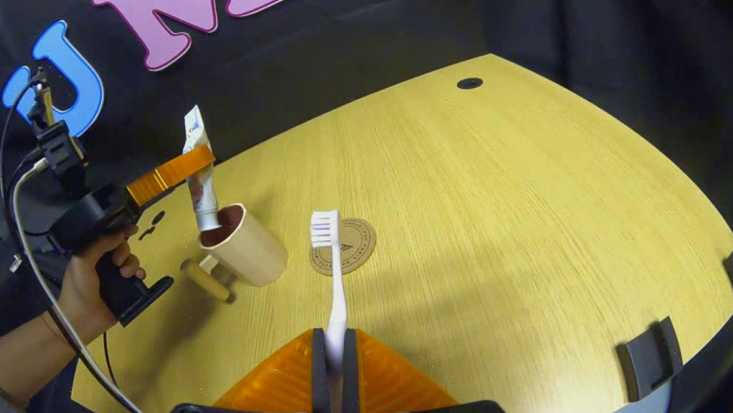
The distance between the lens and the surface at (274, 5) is 44.9 centimeters.
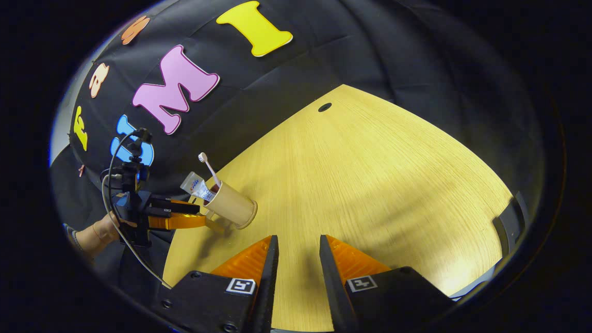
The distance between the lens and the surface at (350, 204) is 22.7 centimeters.
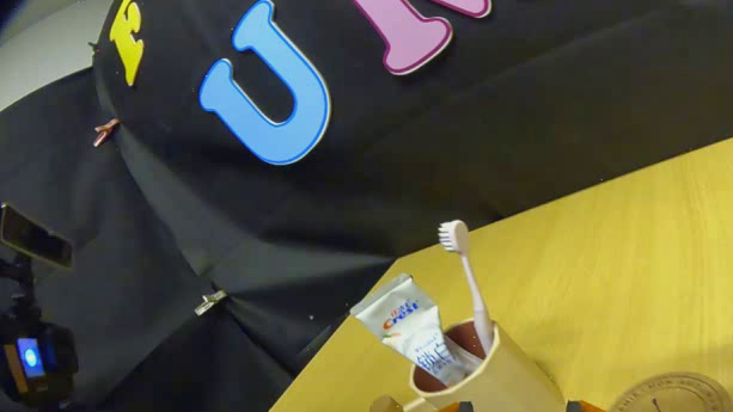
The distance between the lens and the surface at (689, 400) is 14.5 centimeters.
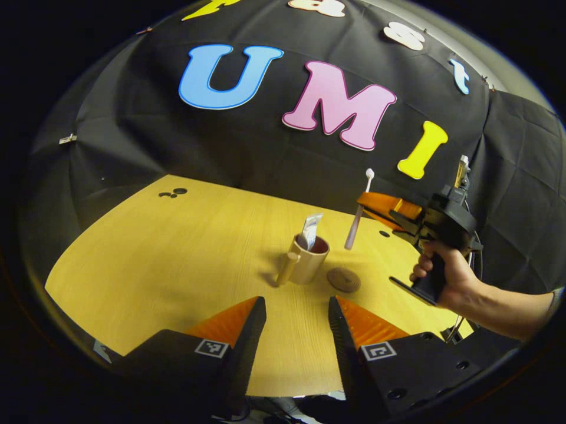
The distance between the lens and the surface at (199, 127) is 54.6 centimeters.
